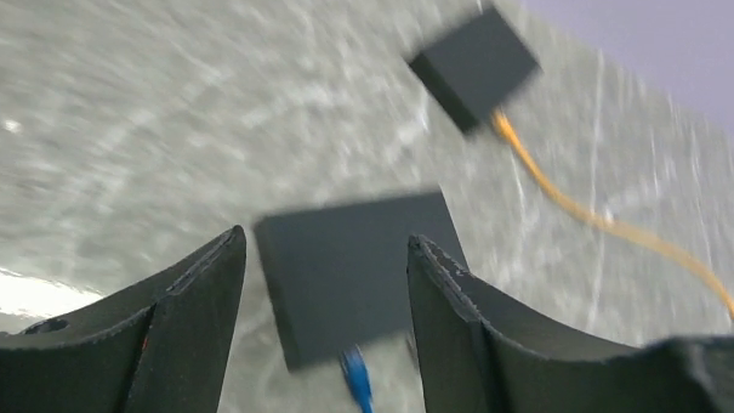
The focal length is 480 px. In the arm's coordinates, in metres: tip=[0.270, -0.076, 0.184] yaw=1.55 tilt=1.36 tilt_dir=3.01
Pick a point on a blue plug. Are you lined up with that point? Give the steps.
Blue plug: pixel (357, 372)
Where the gripper would land if lowered vertically: (195, 323)
Offset right in the image ≈ 0.105 m
Offset up in the image ≈ -0.023 m
Image right, in the arm's axes = (cos(yaw), sin(yaw)) = (cos(1.55), sin(1.55)) = (0.021, 1.000)
Image up, in the arm's axes = (-sin(yaw), cos(yaw)) = (-1.000, 0.021)
Move = offset right × image right + offset up × image up = 0.105 × (0.021, 1.000) + (-0.023) × (-1.000, 0.021) = (0.025, 0.105) m
Goal = tip + move = (0.270, -0.076) + (0.025, 0.105) = (0.295, 0.029) m
Distance to move = √(0.025² + 0.105²) = 0.108 m
Lined up (within 0.02 m)? 0.108 ≥ 0.02, so no
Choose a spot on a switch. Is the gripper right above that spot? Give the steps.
Switch: pixel (358, 275)
Where the gripper would land if lowered vertically: (195, 323)
Offset right in the image ≈ 0.099 m
Offset up in the image ≈ 0.039 m
Image right, in the arm's axes = (cos(yaw), sin(yaw)) = (cos(1.55), sin(1.55)) = (0.021, 1.000)
Image up, in the arm's axes = (-sin(yaw), cos(yaw)) = (-1.000, 0.021)
Move = offset right × image right + offset up × image up = 0.099 × (0.021, 1.000) + 0.039 × (-1.000, 0.021) = (-0.037, 0.100) m
Goal = tip + move = (0.270, -0.076) + (-0.037, 0.100) = (0.233, 0.024) m
Distance to move = √((-0.037)² + 0.100²) = 0.107 m
Lined up (within 0.02 m)? 0.107 ≥ 0.02, so no
